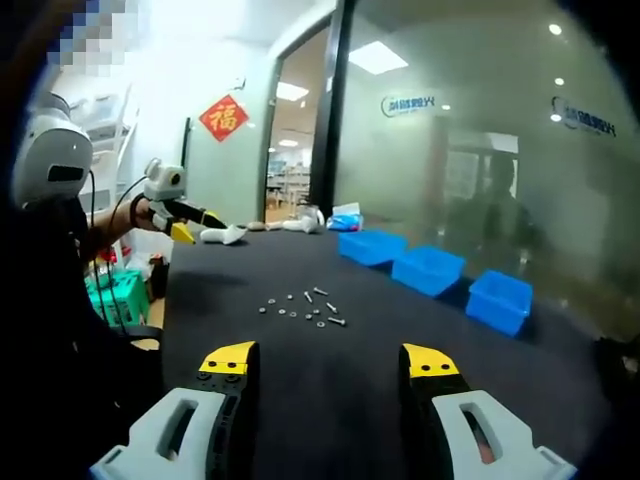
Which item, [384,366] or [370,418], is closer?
[370,418]

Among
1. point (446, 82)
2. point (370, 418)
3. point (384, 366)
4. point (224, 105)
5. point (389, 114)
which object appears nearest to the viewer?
point (370, 418)

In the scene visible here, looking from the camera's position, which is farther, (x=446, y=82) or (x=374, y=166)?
(x=374, y=166)

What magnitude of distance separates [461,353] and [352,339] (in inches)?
5.88

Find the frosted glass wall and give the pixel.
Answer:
(481, 130)

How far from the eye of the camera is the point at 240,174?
5.301 feet

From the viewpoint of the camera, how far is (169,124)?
3.748 feet

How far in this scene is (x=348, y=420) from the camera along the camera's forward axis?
13.5 centimetres

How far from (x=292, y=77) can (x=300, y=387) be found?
91.33 inches

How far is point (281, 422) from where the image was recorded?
0.416 ft

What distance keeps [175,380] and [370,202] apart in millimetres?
826

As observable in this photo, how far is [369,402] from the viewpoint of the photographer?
155mm

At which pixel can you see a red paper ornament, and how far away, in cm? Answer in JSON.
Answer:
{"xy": [225, 117], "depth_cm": 137.4}

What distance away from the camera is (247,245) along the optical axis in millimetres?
561

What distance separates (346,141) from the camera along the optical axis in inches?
35.28

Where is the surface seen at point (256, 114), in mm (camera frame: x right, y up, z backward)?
(-644, 1148, -1500)

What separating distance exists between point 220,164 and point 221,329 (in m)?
1.69

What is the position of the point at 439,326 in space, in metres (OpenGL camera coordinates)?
(0.164, -0.120, -0.274)

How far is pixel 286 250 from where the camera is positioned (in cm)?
55.2
